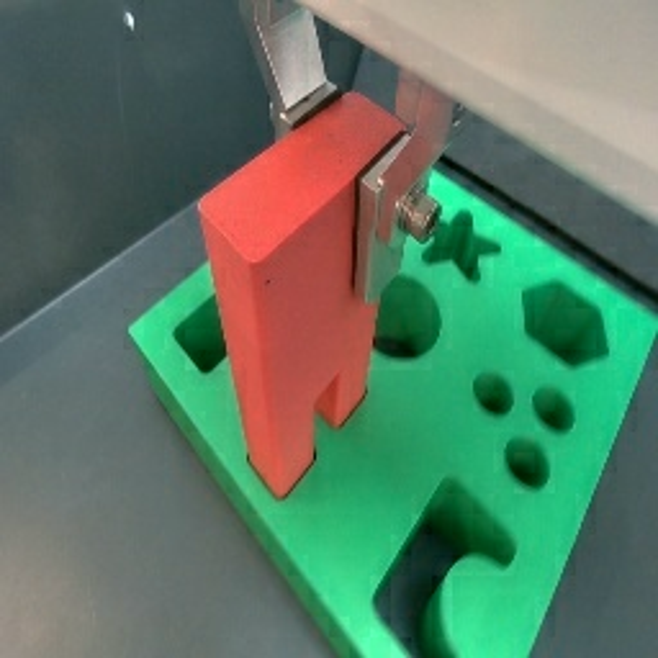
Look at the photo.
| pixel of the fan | No fan in this image. |
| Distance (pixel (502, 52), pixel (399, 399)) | 16.2 cm. |
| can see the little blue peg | No. |
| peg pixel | (278, 312) |
